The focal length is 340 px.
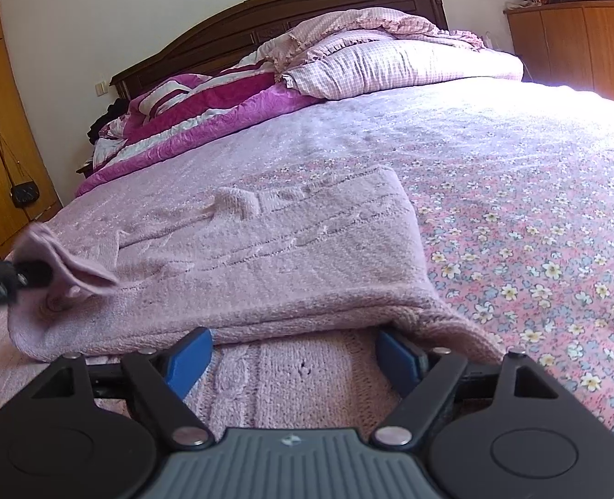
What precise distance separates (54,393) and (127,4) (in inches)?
100.29

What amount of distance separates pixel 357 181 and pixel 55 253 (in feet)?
0.756

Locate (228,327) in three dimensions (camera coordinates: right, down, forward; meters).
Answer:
(-0.040, 0.040, 0.171)

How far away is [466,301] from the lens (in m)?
0.161

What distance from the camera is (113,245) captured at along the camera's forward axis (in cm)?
36.5

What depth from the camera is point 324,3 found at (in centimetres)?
167.9

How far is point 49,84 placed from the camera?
1.830m

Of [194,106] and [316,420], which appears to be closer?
[316,420]

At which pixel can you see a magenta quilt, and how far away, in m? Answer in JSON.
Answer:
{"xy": [220, 98], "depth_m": 1.500}

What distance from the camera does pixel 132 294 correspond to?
0.748ft

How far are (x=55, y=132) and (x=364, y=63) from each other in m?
2.352

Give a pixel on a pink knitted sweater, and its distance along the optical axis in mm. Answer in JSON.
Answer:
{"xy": [285, 260], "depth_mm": 215}

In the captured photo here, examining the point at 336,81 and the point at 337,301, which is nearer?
the point at 337,301

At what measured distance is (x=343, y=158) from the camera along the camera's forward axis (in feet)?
1.435

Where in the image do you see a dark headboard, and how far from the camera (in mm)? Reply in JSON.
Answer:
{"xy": [276, 11], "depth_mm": 1696}

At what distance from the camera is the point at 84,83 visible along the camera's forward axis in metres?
1.868

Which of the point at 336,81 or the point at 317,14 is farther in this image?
the point at 317,14

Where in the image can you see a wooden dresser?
[589,43]

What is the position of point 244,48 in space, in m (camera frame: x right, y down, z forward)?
(-0.366, -1.216, 1.795)

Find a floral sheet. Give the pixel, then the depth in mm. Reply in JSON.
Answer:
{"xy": [547, 250], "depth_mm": 171}

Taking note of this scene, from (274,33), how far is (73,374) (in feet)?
7.076

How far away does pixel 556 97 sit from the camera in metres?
0.574
